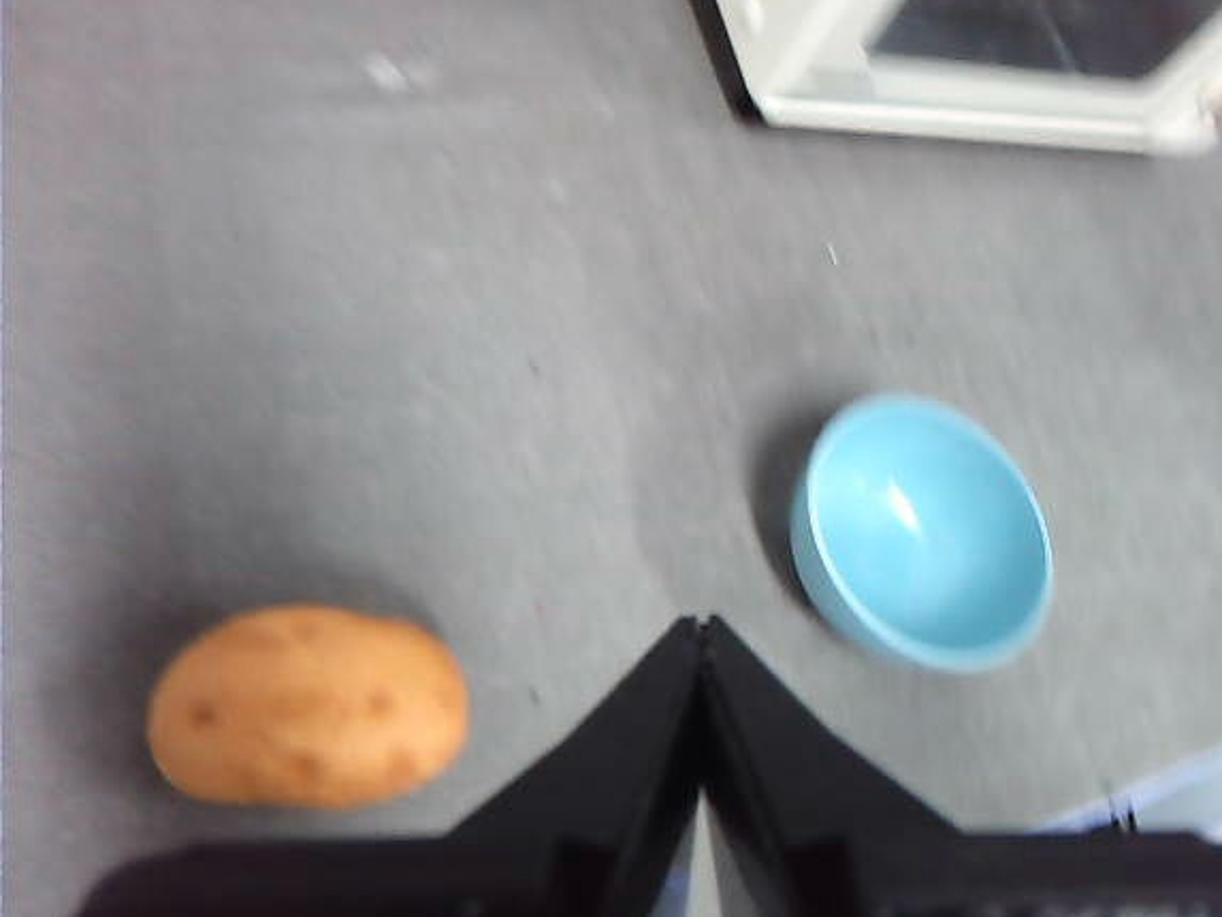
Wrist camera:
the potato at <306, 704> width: 2.4 inches
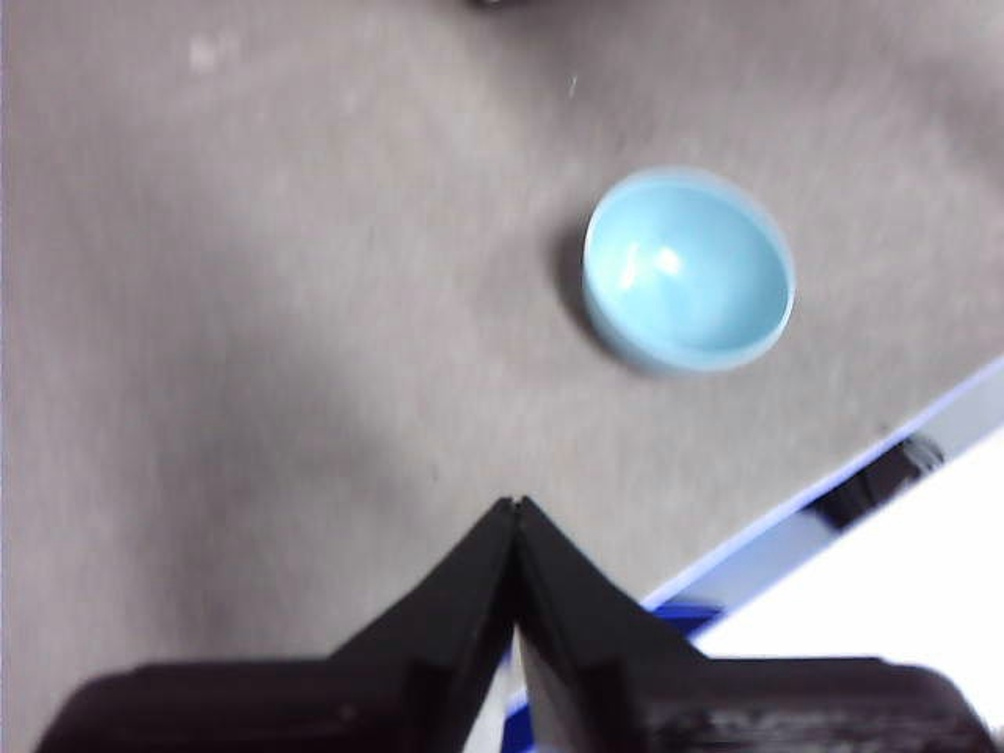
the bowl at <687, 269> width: 4.8 inches
